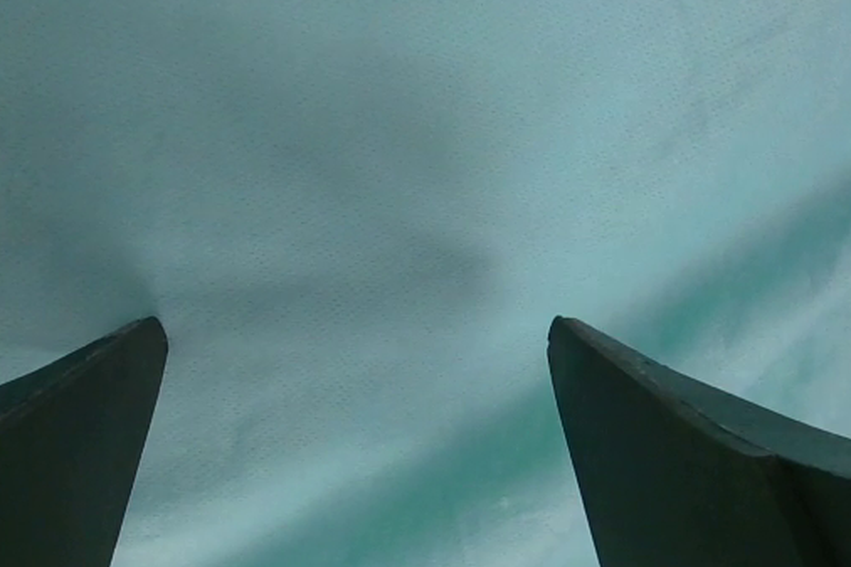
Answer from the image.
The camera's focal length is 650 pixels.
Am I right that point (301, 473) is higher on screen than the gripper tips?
no
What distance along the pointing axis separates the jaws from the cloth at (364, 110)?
3.3 centimeters
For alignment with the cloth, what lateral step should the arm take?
right by 0.6 centimeters
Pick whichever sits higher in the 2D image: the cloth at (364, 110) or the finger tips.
the cloth at (364, 110)
